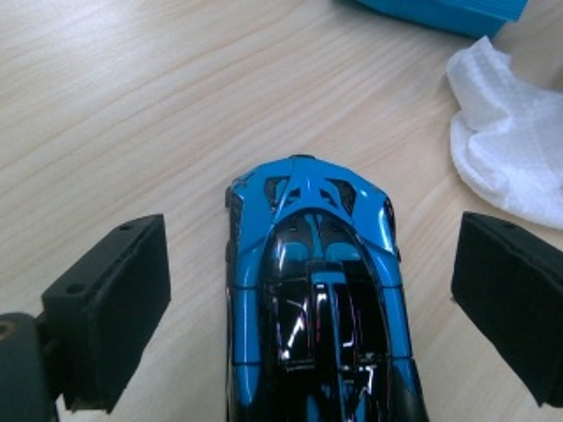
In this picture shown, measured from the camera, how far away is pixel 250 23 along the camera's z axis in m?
0.227

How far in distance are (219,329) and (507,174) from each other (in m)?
0.150

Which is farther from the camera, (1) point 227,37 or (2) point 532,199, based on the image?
(1) point 227,37

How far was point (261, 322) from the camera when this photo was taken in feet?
0.415

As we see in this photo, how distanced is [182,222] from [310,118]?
87 mm

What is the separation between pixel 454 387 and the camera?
15.1 centimetres

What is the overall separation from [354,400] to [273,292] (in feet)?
0.135

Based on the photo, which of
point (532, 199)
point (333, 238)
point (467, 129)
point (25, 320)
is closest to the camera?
point (25, 320)

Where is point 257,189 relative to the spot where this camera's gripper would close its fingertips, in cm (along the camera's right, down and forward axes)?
(-1.7, -1.6, 4.0)

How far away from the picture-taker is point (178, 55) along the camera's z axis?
0.208 meters

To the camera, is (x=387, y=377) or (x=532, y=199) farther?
(x=532, y=199)

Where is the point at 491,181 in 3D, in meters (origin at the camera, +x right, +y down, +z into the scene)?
(0.098, -0.014, 0.179)

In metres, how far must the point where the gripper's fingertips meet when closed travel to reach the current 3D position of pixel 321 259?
0.026

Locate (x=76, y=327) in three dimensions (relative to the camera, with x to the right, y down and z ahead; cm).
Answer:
(-3.4, 1.9, 6.2)

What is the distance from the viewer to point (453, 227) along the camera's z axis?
0.606 feet

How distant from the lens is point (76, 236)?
0.510ft

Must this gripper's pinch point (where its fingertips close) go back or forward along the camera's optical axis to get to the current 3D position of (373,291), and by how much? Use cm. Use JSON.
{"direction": "forward", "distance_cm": 1.9}

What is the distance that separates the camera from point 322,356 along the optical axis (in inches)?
4.73

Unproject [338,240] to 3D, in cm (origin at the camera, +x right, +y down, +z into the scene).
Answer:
(2.1, 1.1, 14.4)

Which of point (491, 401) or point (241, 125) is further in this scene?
point (241, 125)

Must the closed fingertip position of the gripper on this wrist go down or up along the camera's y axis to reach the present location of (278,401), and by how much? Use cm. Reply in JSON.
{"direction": "down", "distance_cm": 5.0}

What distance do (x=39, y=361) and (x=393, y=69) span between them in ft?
0.746

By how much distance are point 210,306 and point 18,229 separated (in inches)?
3.34

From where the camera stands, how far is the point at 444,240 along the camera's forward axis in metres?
0.181

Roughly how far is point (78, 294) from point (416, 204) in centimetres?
16.0

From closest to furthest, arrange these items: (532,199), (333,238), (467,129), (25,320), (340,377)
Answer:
(25,320) < (340,377) < (333,238) < (532,199) < (467,129)

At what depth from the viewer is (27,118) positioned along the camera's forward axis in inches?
6.94
